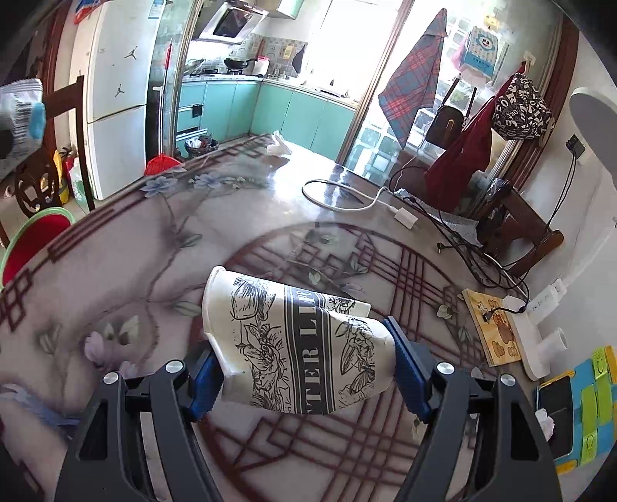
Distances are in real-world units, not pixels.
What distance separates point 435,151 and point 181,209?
3.177 feet

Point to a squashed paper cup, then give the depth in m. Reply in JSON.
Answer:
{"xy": [292, 343], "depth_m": 0.093}

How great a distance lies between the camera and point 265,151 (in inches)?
19.96

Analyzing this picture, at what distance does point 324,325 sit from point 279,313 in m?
0.019

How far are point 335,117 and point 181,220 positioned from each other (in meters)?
2.389

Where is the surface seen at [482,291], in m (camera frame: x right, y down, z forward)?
(0.358, 0.064, 0.391)

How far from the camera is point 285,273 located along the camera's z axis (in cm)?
27.6

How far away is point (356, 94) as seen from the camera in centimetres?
225.0

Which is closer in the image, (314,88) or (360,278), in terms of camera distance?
(360,278)

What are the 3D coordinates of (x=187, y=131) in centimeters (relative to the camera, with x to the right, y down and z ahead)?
(-107.2, -113.3, 167.4)

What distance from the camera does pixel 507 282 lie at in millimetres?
459

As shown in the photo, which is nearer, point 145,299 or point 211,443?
point 211,443

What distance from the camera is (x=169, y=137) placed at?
1.296 metres

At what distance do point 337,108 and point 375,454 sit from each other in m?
2.601

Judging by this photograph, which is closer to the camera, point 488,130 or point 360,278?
point 360,278

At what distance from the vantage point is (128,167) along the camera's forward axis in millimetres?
1274

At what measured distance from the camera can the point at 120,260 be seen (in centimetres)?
20.9

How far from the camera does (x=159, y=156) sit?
4.184 ft
